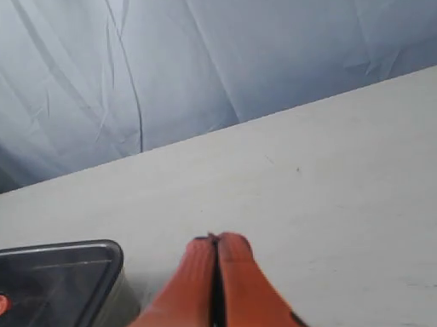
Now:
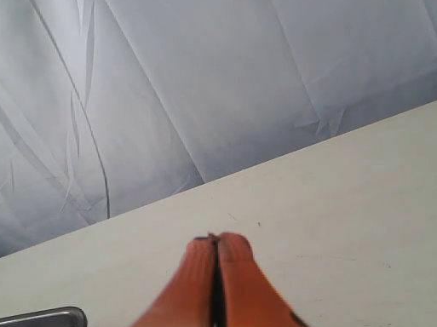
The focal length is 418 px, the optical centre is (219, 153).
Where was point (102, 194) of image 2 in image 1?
[136, 127]
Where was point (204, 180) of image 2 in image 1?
[239, 120]
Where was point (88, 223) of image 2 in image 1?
[121, 155]
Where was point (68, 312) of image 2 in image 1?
[105, 245]
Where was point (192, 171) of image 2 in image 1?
[228, 109]
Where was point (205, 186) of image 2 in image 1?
[241, 125]
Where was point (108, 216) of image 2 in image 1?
[141, 150]
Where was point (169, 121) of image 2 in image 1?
[207, 55]
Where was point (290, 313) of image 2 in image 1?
on the gripper
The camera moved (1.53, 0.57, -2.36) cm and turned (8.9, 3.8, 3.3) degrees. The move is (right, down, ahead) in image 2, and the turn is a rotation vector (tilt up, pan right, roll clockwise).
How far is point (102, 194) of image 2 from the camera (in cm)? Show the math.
Match in image 1: (136, 127)
Lens distortion: small
Without the rotation = (136, 127) rotated by (-8.9, -3.8, -3.3) degrees = (107, 198)
Shift in x = 107 - 102 = 5 px, too small to triangulate
Estimated depth ~ 81.3 cm
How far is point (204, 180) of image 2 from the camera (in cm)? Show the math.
Match in image 1: (239, 120)
Lens distortion: small
Without the rotation = (239, 120) rotated by (-8.9, -3.8, -3.3) degrees = (211, 185)
Shift in x = 211 - 204 = 7 px, too small to triangulate
Estimated depth ~ 78.7 cm
